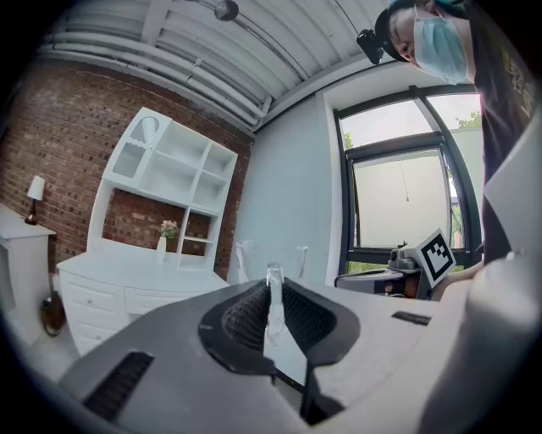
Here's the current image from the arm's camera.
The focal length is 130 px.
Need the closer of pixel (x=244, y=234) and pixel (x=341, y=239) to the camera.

Should be pixel (x=341, y=239).

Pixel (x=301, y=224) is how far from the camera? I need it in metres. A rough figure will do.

Looks like 0.90 metres.

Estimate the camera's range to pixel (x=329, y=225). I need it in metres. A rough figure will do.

The camera is 0.75 metres from pixel (x=329, y=225).

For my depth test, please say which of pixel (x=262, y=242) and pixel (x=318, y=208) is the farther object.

That would be pixel (x=262, y=242).

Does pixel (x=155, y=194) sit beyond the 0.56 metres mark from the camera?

Yes.

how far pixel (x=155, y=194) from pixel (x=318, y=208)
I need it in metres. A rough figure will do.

1.19 metres

